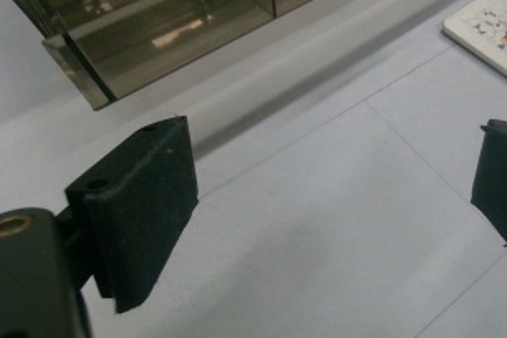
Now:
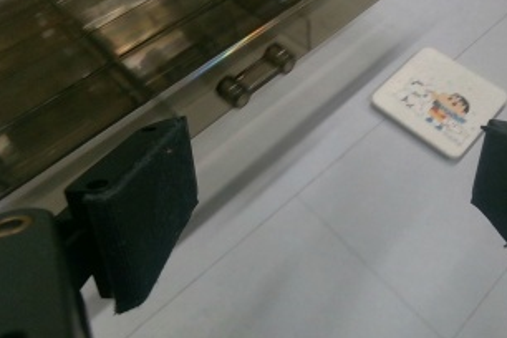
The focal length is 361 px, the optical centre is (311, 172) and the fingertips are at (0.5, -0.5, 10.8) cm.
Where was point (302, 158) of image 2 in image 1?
[372, 68]
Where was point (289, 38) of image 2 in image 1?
out of view
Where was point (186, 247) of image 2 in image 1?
[252, 133]
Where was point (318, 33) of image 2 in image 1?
out of view
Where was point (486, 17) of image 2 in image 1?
out of view
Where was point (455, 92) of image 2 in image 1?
out of view
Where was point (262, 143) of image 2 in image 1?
[331, 53]
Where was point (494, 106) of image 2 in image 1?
out of view
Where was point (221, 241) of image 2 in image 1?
[287, 132]
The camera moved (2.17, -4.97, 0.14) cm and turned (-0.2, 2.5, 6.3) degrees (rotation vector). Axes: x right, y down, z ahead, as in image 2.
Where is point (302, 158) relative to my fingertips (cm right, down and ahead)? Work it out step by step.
Same point in image 1: (372, 68)
Lens distortion: small
Without the rotation = (372, 68) rotated by (0.2, -2.5, -6.3) degrees = (344, 62)
Disparity in y = 62 − 158 = -96 px
Pixels from centre = 62 − 172 = -110 px
Depth = (focal length × move down − pixels from centre × move ahead) ÷ disparity = (361 × (-4.97) − (-110) × 0.14) ÷ (-96) = (-1794.17 − (-15.4)) ÷ (-96) = -1778.77 ÷ (-96) = 18.5 cm
Right of the camera = (x − centre x) × depth ÷ focal length = (302 − 311) × 18.5 ÷ 361 = -0.5 cm
Down from the camera = (y − centre y) × depth ÷ focal length = (158 − 172) × 18.5 ÷ 361 = -0.7 cm
From the fingertips = (right, down, depth) − fingertips = (-0.5, -0.7, 18.5) − (0.5, -0.5, 10.8) = (-1.0, -0.2, 7.7) cm
Would the fingertips close on that exact spot? no
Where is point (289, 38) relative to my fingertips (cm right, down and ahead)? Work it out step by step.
Same point in image 1: out of view, so can't triangulate
Depth ≈ 15.2 cm
Right of the camera = (x − centre x) × depth ÷ focal length = (289 − 311) × 15.2 ÷ 361 = -0.9 cm
Down from the camera = (y − centre y) × depth ÷ focal length = (38 − 172) × 15.2 ÷ 361 = -5.6 cm
From the fingertips = (right, down, depth) − fingertips = (-0.9, -5.6, 15.2) − (0.5, -0.5, 10.8) = (-1.4, -5.1, 4.4) cm
Would the fingertips close on that exact spot? no
